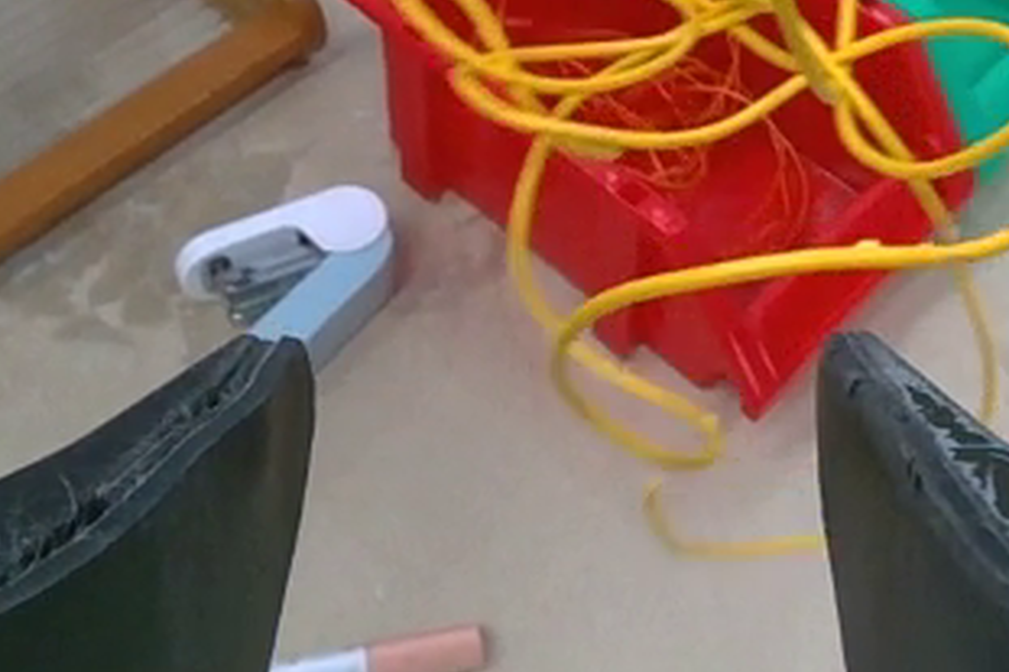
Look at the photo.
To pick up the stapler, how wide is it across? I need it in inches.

2.3 in

